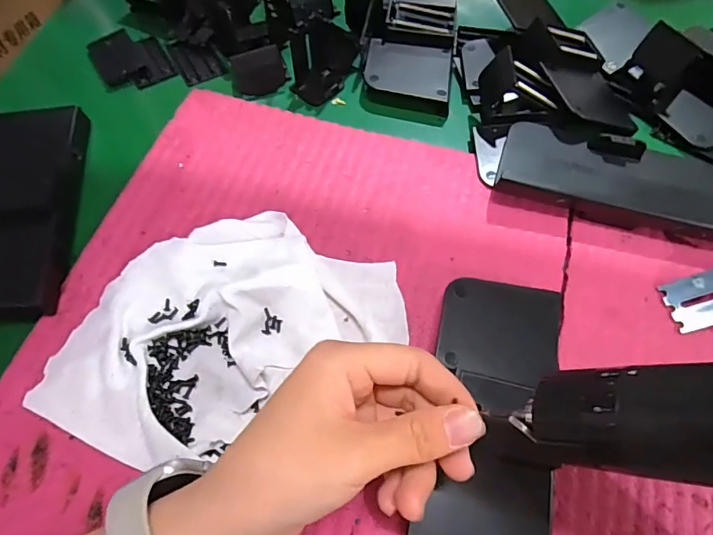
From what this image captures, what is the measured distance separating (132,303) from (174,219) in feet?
0.22

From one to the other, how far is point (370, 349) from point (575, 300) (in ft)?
0.53

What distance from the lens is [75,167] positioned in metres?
0.34

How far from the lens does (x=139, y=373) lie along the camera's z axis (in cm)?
26.8

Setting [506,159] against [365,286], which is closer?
[365,286]

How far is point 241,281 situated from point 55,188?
0.14 m

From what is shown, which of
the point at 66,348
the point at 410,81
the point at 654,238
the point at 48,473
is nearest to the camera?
the point at 48,473

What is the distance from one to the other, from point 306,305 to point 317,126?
0.15 meters

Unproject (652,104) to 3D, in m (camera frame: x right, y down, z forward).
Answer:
(0.244, -0.134, 0.374)

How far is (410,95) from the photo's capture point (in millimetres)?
377

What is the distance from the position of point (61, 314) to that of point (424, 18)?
0.36 m

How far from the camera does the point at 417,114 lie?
37.9cm

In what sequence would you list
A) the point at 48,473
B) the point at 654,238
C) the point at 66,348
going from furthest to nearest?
the point at 654,238
the point at 66,348
the point at 48,473

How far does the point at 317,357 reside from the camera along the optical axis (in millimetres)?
209

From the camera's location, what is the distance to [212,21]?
40.9cm

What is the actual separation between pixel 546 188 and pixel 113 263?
0.30 metres

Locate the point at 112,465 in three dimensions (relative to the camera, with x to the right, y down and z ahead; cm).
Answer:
(-13.3, 10.9, 25.5)

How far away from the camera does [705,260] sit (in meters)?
0.31

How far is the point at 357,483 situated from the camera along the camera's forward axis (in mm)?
186

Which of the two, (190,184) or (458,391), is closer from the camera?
(458,391)

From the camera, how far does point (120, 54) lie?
38.8 centimetres

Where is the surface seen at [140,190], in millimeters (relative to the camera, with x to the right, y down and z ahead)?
(-154, -55, 332)

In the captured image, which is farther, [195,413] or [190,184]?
[190,184]
